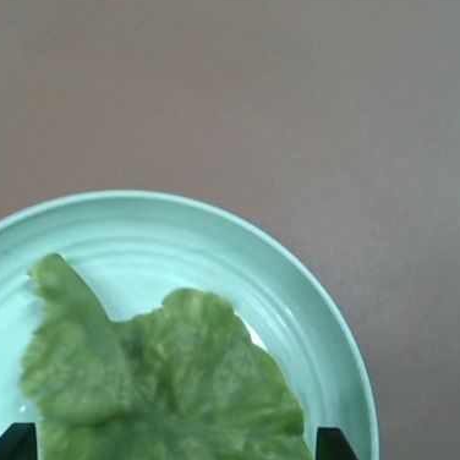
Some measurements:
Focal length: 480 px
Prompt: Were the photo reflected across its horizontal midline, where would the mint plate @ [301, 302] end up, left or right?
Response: right

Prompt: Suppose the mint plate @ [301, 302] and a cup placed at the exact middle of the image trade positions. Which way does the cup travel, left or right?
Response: right

